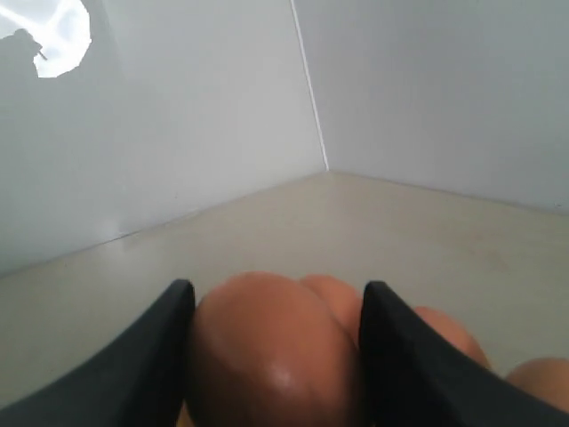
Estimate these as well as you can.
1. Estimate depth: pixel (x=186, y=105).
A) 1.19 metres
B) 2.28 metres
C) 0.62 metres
C) 0.62 metres
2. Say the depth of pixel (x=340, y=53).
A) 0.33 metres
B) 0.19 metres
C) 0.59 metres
C) 0.59 metres
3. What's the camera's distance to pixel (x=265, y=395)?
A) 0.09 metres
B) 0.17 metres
A) 0.09 metres
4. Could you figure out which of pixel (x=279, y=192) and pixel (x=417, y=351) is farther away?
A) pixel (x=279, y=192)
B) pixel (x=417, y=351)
A) pixel (x=279, y=192)
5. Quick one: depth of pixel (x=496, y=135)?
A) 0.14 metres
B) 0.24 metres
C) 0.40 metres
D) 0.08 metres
C) 0.40 metres
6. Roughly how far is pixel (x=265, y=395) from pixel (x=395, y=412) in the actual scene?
0.03 metres
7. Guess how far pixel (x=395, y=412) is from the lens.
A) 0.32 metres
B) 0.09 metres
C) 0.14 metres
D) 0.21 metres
B) 0.09 metres
